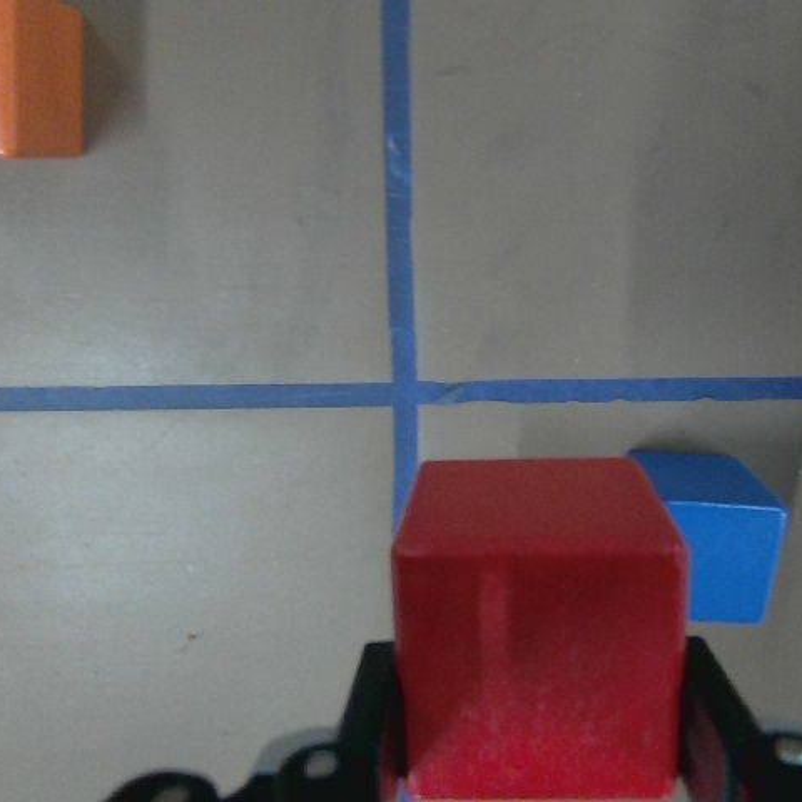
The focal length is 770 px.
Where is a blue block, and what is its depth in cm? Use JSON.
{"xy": [714, 527], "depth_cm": 27.8}
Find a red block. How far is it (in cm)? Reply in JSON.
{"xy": [538, 627], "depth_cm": 12.9}
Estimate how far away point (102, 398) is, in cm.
30.3
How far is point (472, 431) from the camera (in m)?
0.315
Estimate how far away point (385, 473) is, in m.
0.319
